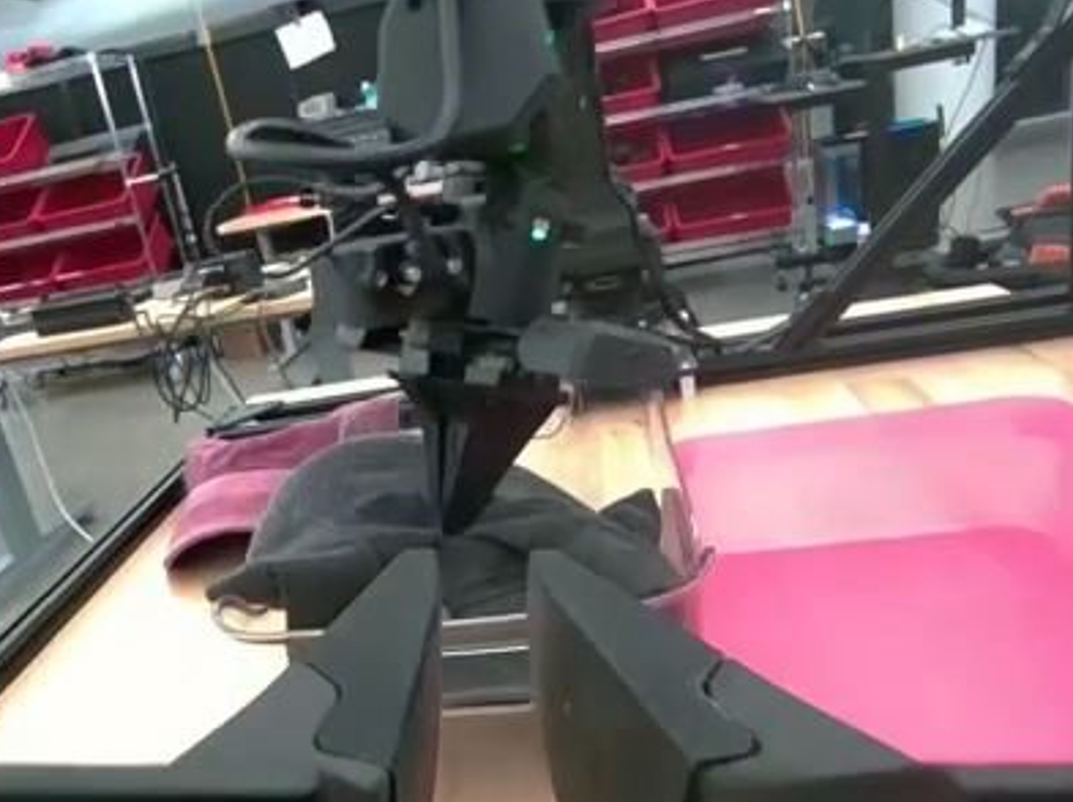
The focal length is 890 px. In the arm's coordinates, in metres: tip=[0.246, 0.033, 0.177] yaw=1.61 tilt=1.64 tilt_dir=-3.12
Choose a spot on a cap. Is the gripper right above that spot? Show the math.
Cap: at (427, 527)
Where the gripper would land: below the picture
Error right in the picture ≈ -0.021 m
Error up in the picture ≈ 0.288 m
Picture right, in the arm's axes = (cos(yaw), sin(yaw)) = (cos(1.61), sin(1.61)) = (-0.039, 0.999)
Picture up, in the arm's axes = (-sin(yaw), cos(yaw)) = (-0.999, -0.039)
Move = error right * picture right + error up * picture up = -0.021 * (-0.039, 0.999) + 0.288 * (-0.999, -0.039) = (-0.287, -0.032) m
Target = tip + move = (0.246, 0.033) + (-0.287, -0.032) = (-0.041, 0.001) m
Length of the move = sqrt((-0.287)^2 + (-0.032)^2) = 0.289 m
Lined up (within 0.02 m)? 0.289 >= 0.02, so no
